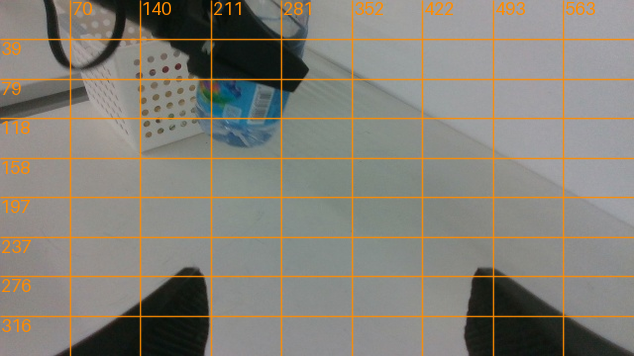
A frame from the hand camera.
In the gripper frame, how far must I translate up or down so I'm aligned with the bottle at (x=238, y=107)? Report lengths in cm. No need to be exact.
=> 1 cm up.
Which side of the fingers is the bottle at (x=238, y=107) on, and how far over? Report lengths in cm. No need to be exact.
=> 6 cm left.
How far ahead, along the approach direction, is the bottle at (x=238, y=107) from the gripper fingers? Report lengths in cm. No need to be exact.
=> 19 cm.
